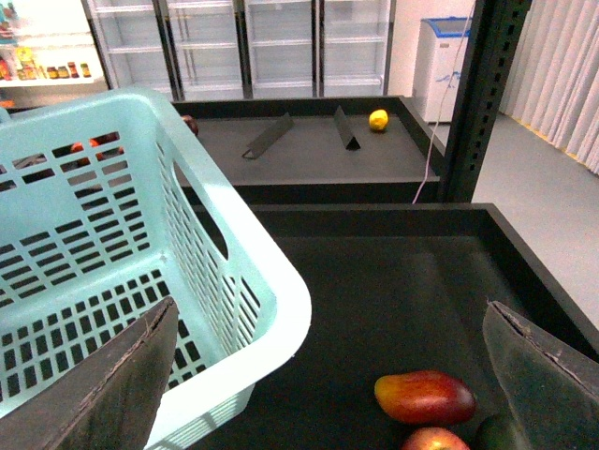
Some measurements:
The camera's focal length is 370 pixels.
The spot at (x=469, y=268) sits 0.74 m from the camera.
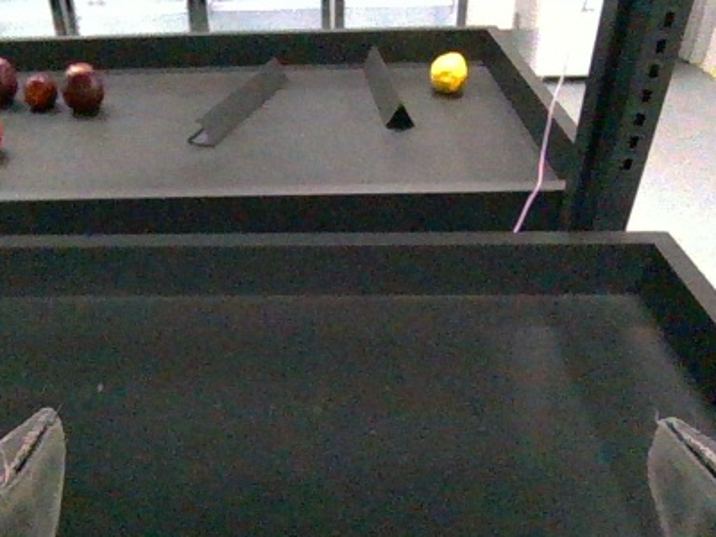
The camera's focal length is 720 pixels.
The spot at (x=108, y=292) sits 0.82 m from the camera.
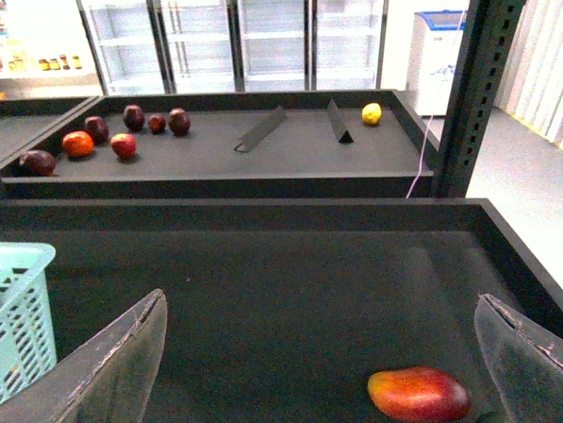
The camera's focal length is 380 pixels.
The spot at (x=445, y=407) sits 0.44 m from the camera.
